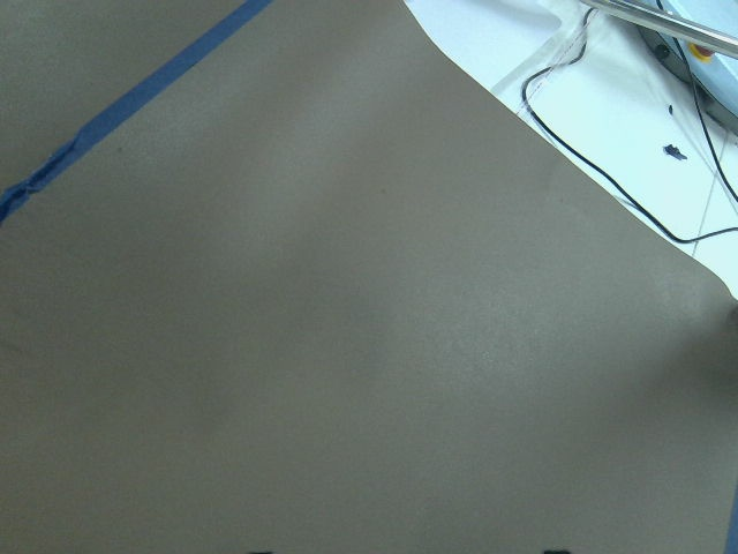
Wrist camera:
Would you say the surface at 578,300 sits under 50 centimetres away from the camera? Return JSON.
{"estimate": true}

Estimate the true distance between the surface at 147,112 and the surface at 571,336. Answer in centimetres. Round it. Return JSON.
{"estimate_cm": 25}

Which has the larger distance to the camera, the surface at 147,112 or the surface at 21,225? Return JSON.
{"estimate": "surface at 147,112"}

